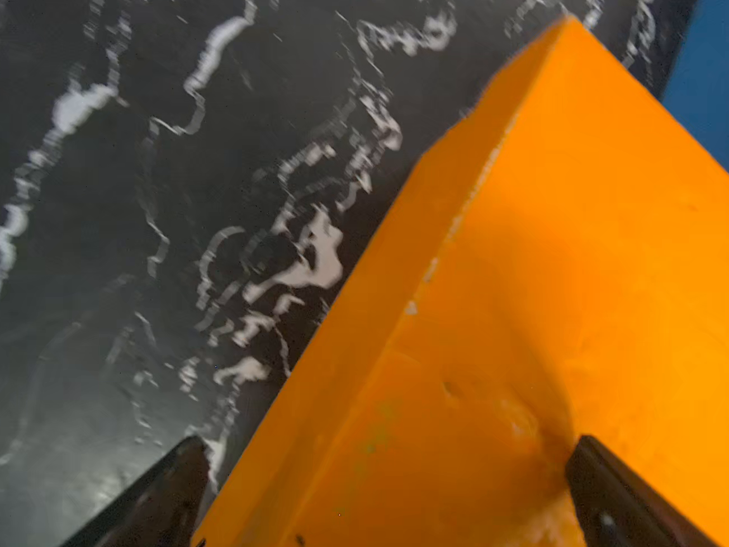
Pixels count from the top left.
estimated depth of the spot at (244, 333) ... 19 centimetres
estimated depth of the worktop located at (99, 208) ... 18 centimetres
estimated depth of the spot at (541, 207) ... 10 centimetres
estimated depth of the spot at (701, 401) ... 11 centimetres
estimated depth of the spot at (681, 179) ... 11 centimetres
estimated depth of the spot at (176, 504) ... 9 centimetres
